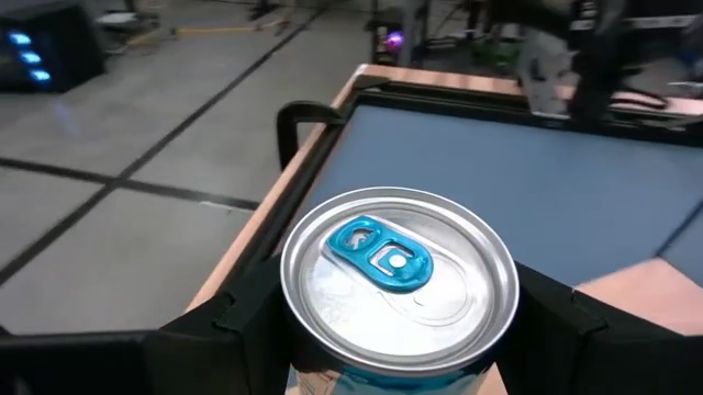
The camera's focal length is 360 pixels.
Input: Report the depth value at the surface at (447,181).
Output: 48.1 cm
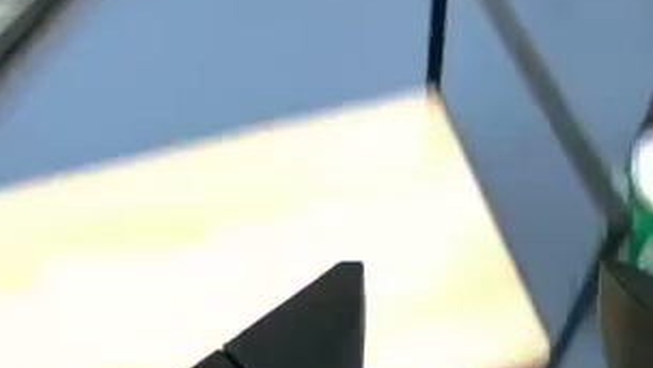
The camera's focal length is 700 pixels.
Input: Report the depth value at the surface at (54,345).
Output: 41.3 cm
